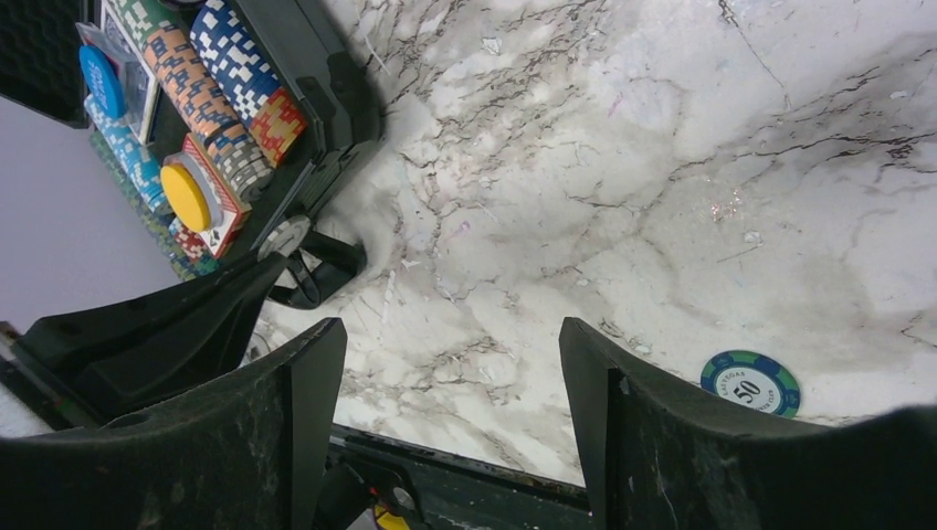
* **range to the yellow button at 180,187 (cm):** 32.7
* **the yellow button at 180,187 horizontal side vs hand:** left
